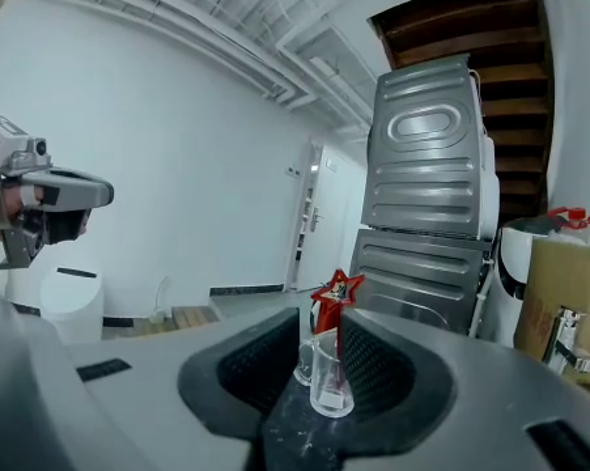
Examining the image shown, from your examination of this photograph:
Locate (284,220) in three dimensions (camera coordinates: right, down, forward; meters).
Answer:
(-0.128, -0.178, 2.374)

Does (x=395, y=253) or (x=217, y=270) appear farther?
(x=217, y=270)

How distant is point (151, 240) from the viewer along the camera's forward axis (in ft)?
5.007

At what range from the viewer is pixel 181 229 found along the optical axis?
168.5 centimetres

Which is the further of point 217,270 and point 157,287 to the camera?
point 217,270

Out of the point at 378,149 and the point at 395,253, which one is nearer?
the point at 395,253

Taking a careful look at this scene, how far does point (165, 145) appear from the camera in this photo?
1.472 metres

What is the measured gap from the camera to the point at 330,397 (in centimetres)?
24.9

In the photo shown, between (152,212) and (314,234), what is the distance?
182.0 cm

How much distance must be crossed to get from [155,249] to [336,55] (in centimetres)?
242.6

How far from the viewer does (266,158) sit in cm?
208.1

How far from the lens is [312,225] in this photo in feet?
8.270

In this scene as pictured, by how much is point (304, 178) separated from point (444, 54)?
1.961m

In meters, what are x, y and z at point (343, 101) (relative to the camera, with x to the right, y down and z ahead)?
(0.489, -1.443, 1.796)

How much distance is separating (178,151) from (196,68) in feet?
2.741

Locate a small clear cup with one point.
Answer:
(330, 382)

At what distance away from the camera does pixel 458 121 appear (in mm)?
520

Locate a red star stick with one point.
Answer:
[335, 296]

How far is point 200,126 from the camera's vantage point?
1613 mm
